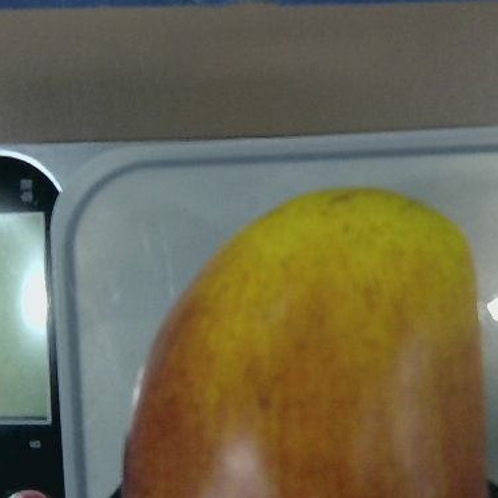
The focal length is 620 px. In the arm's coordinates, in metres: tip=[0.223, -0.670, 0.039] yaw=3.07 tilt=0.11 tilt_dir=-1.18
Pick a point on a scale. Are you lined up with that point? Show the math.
Scale: at (35, 263)
Spot straight below the gripper: (294, 443)
Offset right in the image ≈ -0.066 m
Offset up in the image ≈ 0.055 m
Image right, in the arm's axes = (cos(yaw), sin(yaw)) = (cos(3.07), sin(3.07)) = (-0.997, 0.072)
Image up, in the arm's axes = (-sin(yaw), cos(yaw)) = (-0.072, -0.997)
Move = offset right · image right + offset up · image up = -0.066 · (-0.997, 0.072) + 0.055 · (-0.072, -0.997) = (0.062, -0.060) m
New position = tip + move = (0.223, -0.670) + (0.062, -0.060) = (0.285, -0.730) m
Distance to move = √(0.062² + (-0.060)²) = 0.086 m
Lined up (within 0.02 m)? 0.086 ≥ 0.02, so no
